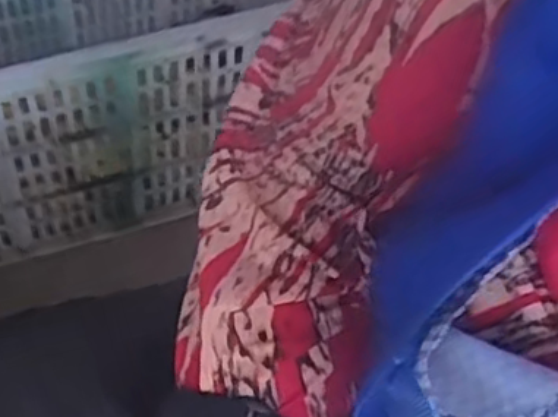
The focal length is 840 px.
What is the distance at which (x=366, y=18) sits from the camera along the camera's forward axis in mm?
280

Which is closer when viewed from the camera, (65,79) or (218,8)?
(65,79)

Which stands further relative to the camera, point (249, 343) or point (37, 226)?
point (37, 226)

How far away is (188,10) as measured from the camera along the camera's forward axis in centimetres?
122.9

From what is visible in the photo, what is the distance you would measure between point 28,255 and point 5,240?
0.113 feet

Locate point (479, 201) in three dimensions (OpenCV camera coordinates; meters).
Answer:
(0.052, -0.001, 0.235)

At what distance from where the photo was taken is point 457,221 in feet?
0.79

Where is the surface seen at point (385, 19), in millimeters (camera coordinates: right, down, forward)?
(31, -57, 274)

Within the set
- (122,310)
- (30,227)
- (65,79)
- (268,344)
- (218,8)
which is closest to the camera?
(268,344)

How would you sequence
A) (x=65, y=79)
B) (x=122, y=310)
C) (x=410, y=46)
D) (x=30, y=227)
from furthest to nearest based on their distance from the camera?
1. (x=30, y=227)
2. (x=65, y=79)
3. (x=122, y=310)
4. (x=410, y=46)

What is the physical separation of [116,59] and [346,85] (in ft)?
1.80

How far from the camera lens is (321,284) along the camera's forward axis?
319mm

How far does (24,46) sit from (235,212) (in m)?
0.95

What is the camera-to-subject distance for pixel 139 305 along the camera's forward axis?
40.8 cm

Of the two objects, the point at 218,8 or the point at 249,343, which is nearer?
the point at 249,343

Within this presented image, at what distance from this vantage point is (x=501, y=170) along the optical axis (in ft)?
0.76

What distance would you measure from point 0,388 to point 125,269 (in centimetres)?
66.7

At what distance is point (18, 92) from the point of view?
0.79 meters

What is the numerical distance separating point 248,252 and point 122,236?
0.70 m

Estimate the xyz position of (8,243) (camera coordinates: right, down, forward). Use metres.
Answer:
(-0.326, 0.040, 0.977)

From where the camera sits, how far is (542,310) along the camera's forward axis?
22.6 centimetres

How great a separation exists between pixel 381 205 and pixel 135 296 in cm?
15.5

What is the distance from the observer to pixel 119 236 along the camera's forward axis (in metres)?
1.00
